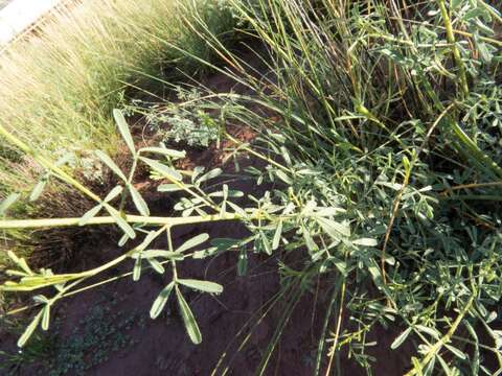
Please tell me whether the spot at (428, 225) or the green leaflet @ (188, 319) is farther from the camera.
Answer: the spot at (428, 225)
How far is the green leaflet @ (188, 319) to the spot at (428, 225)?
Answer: 13.1 cm
